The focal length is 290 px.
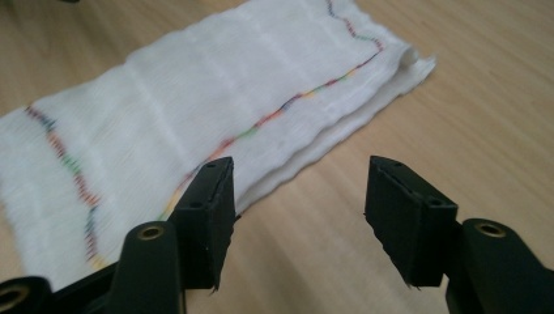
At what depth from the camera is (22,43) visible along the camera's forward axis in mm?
202

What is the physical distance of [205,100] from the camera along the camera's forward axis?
0.19m

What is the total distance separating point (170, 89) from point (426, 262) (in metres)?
0.18

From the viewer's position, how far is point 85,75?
0.630ft

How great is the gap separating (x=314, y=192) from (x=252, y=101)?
76mm

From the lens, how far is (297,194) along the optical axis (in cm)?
16.3

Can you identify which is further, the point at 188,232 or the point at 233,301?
the point at 233,301

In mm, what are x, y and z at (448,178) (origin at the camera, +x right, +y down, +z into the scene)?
(108, 14, 178)

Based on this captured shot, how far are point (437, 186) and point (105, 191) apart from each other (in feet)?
0.63

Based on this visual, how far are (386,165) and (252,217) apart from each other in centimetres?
8.6

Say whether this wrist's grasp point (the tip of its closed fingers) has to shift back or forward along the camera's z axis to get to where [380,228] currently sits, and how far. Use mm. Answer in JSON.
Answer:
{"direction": "back", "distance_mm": 27}

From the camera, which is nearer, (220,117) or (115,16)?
(220,117)

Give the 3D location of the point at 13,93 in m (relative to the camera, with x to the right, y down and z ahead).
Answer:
(-0.166, -0.040, 0.179)

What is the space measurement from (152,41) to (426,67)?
0.22 m

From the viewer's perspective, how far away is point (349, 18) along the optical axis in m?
0.26

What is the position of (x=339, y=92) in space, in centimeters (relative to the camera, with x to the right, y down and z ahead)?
(4.5, -4.7, 20.6)

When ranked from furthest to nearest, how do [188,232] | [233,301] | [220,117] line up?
[220,117] > [233,301] > [188,232]

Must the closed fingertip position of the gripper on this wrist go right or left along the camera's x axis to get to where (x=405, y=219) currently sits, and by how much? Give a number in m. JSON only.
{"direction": "right", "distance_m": 0.024}

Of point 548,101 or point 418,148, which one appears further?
point 548,101

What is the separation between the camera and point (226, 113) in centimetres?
18.6

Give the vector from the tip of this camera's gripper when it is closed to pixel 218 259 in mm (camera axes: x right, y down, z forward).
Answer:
(-23, 19, -41)

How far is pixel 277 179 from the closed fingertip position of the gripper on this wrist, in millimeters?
54

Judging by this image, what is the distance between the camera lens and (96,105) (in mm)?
180

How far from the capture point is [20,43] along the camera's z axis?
0.20 meters

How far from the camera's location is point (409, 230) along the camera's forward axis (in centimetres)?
7.1

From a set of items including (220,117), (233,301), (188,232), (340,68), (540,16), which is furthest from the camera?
(540,16)

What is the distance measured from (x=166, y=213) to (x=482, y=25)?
12.85 inches
